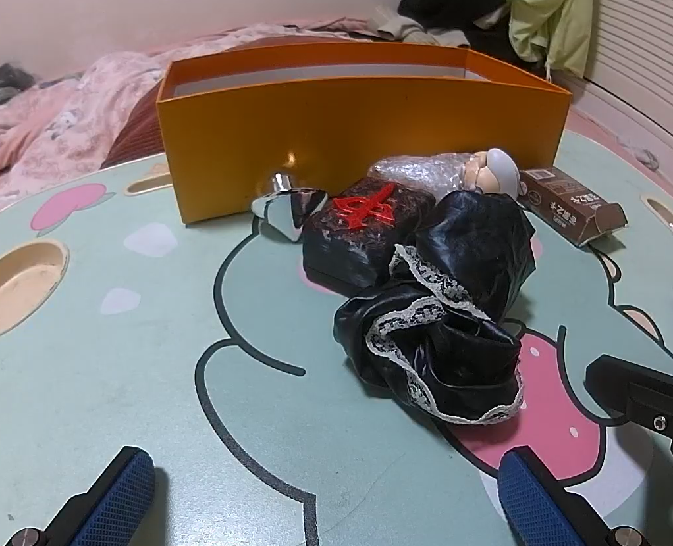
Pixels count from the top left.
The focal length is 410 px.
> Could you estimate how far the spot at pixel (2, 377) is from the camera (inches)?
Looks like 4.9 inches.
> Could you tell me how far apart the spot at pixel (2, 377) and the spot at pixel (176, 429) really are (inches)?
Straight line: 3.6 inches.
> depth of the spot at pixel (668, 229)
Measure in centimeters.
Estimated at 22.9 centimeters.
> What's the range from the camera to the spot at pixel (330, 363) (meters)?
Close to 0.136 meters.
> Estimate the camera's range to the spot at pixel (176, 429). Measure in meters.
0.114 meters or so.
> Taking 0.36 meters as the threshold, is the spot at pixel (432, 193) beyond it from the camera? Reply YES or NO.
NO
